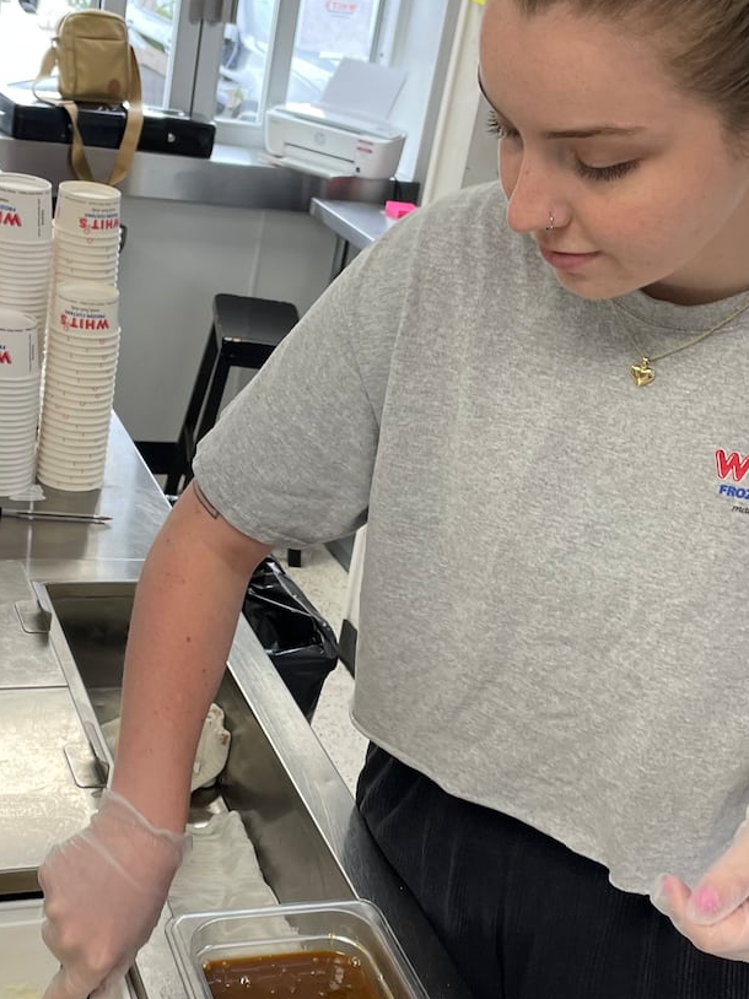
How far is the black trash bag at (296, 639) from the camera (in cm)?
255.9
